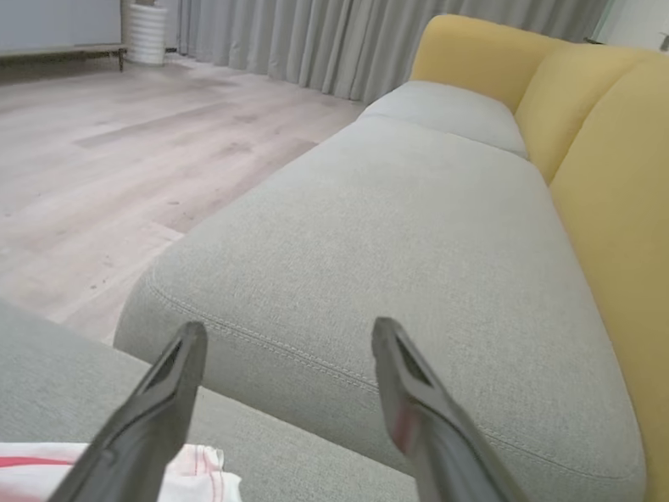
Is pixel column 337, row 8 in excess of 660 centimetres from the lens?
No
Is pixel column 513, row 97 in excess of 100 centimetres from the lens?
Yes
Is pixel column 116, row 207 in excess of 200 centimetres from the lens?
No
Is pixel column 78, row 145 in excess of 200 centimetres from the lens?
No
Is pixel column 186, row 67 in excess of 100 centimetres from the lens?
Yes
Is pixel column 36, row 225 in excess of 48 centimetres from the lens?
Yes
